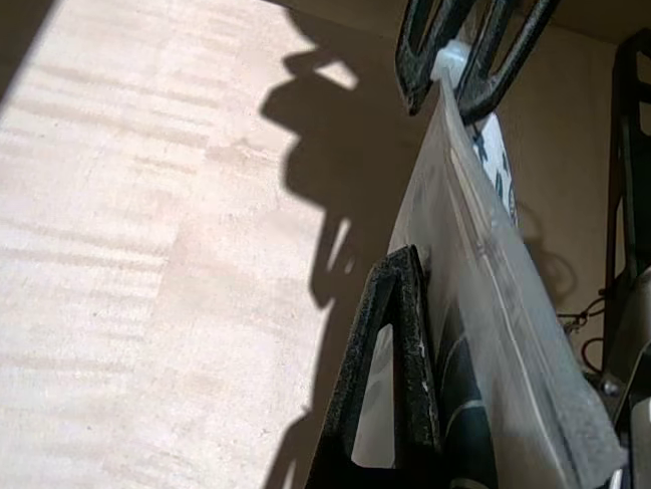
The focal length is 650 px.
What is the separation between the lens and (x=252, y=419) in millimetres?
222

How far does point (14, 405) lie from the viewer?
211mm

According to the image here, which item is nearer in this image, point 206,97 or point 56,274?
point 56,274

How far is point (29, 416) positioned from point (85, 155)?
0.10 metres

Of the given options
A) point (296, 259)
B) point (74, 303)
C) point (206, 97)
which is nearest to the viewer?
point (74, 303)

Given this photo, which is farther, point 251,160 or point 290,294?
point 251,160

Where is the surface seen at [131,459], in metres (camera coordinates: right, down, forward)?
(-0.062, 0.069, 0.209)

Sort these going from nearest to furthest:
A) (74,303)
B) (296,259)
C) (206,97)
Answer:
1. (74,303)
2. (296,259)
3. (206,97)

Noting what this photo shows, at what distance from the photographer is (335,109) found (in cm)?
29.2

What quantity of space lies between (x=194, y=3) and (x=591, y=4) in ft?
4.58

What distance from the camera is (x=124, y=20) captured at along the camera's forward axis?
0.29m

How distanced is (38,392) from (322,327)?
3.86 inches

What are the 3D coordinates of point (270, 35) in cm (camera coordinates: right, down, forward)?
(-2.4, -9.4, 30.4)

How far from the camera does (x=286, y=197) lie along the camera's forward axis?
266mm

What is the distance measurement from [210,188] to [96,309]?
64mm

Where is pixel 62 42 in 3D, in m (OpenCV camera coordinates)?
(-0.107, -0.082, 0.280)

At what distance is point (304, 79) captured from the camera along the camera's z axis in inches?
11.66

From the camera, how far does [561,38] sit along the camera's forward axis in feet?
4.92

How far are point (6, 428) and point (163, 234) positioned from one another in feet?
0.28

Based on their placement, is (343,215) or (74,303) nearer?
(74,303)

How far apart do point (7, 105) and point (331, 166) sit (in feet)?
0.42

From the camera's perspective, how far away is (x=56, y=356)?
0.22 meters

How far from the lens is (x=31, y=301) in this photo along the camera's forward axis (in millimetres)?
227
